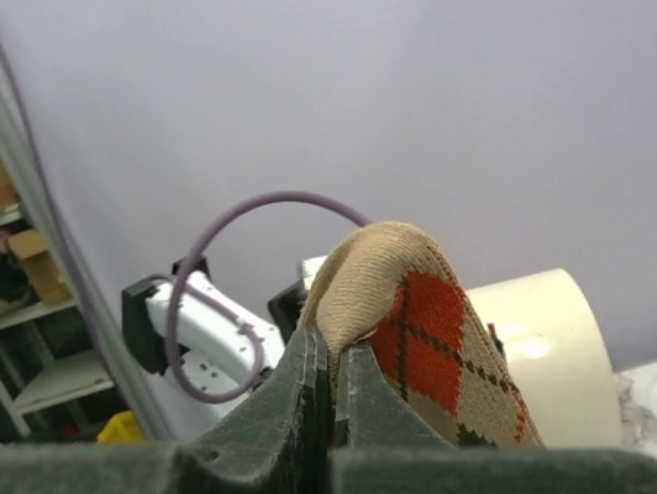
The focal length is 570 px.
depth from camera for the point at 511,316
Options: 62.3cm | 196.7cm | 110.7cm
62.3cm
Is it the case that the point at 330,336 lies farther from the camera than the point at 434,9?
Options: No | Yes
No
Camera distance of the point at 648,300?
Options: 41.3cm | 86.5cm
86.5cm
